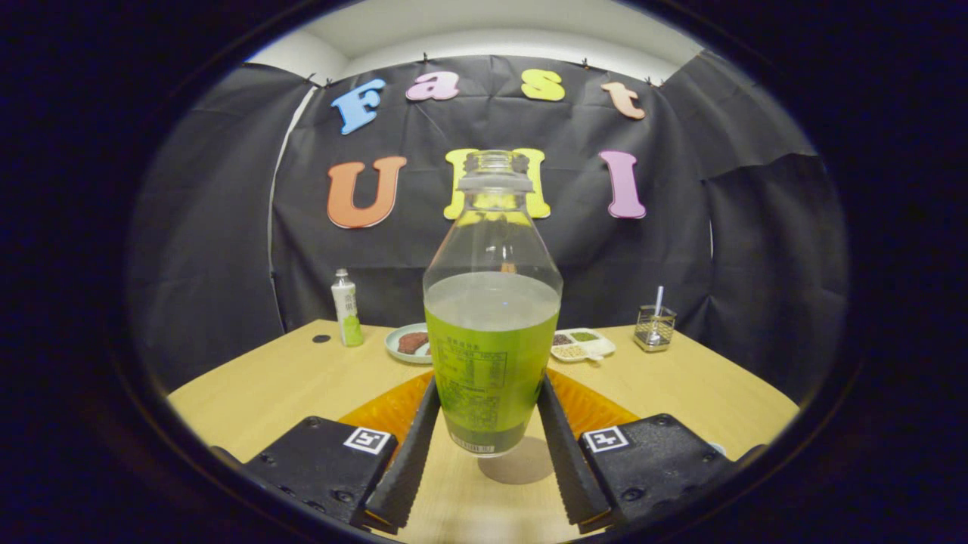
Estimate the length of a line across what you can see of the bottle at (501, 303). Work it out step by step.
True span ≈ 5.8 cm
Opposite edges: (424, 303), (560, 303)
Apparent span = 560 - 424 = 136 px
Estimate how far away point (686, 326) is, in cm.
74.9
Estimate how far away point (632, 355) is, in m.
0.447
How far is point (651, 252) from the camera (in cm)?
73.7
